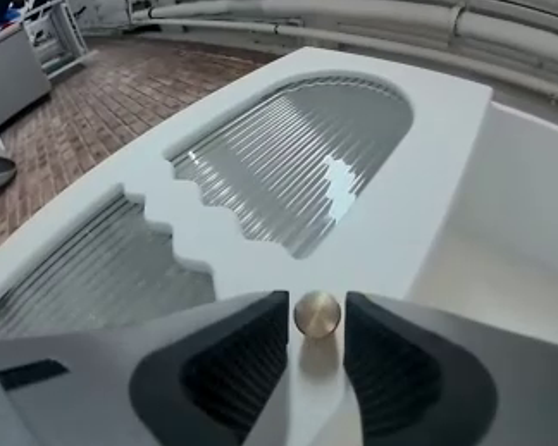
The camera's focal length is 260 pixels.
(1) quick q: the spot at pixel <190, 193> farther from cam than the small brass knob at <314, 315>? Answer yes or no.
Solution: yes
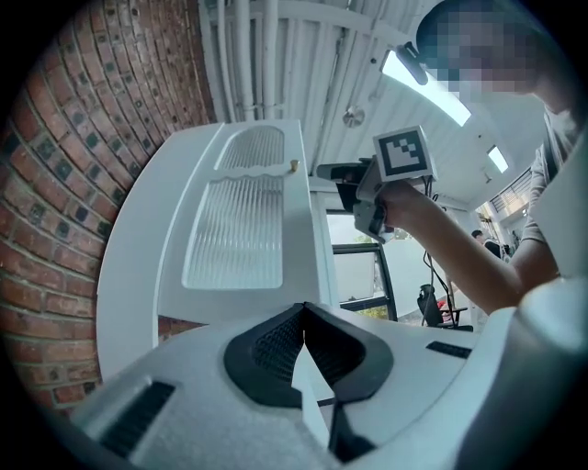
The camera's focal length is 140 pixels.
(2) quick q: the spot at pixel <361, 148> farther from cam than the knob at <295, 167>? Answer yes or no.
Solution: yes
